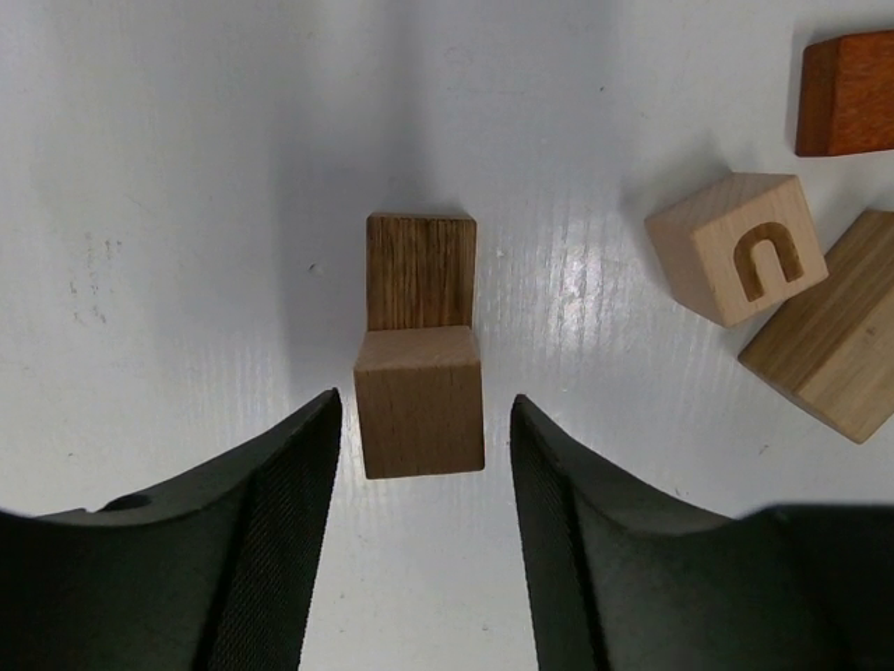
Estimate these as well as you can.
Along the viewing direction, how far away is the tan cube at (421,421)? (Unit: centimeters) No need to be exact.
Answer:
About 13 centimeters
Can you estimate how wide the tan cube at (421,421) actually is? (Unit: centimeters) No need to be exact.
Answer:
About 3 centimeters
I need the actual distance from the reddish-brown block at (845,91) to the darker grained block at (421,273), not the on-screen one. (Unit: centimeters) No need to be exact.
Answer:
About 12 centimeters
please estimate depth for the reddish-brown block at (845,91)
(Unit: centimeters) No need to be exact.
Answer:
About 14 centimeters
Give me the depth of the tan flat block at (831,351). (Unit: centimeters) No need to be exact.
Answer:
About 15 centimeters
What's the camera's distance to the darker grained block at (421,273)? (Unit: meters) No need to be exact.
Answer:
About 0.15 meters
